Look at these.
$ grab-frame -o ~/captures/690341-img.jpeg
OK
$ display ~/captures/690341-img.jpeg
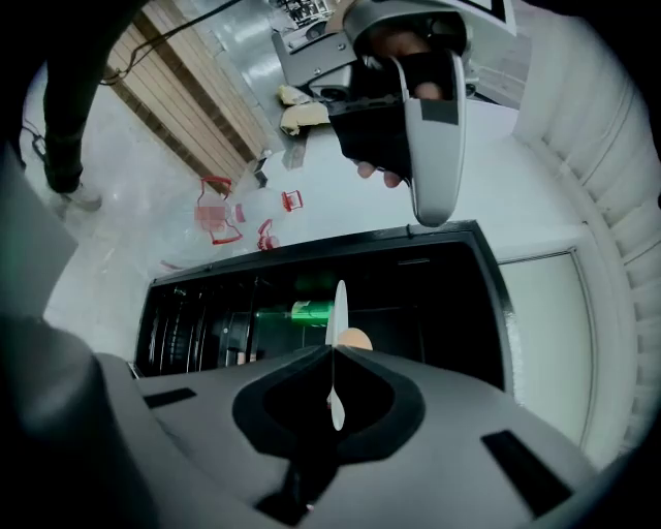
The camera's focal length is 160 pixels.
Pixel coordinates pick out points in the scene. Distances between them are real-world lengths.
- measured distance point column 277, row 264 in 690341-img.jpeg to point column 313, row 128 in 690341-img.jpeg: 1.995 m
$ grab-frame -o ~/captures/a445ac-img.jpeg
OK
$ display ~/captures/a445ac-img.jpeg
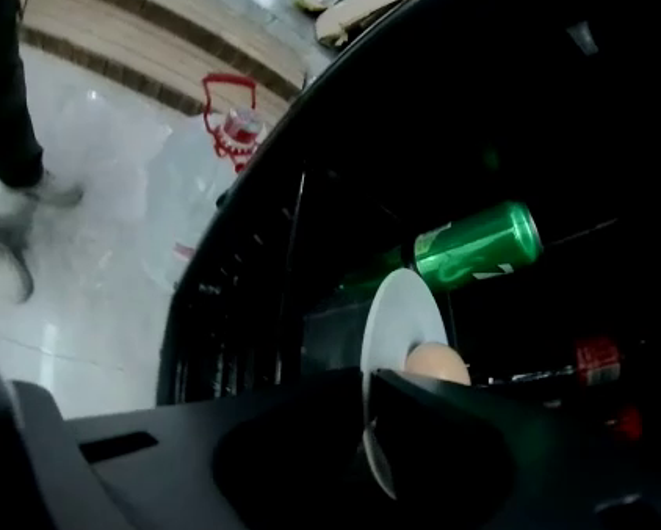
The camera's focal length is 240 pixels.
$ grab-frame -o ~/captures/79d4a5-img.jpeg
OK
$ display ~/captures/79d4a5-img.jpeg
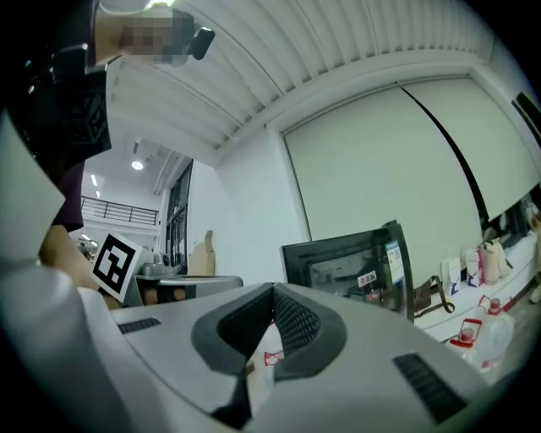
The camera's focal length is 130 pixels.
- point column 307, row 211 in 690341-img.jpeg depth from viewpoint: 0.959 m
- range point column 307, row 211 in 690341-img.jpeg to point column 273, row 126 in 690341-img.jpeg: 0.907 m
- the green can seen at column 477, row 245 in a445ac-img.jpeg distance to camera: 0.176 m
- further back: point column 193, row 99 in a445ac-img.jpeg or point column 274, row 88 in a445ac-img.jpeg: point column 274, row 88 in a445ac-img.jpeg
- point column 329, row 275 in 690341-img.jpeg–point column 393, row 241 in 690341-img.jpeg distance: 0.123 m
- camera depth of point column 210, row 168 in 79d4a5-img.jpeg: 2.272 m
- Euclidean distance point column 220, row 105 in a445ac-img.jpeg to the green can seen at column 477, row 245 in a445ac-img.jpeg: 1.051 m
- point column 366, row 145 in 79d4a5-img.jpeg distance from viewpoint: 1.006 m
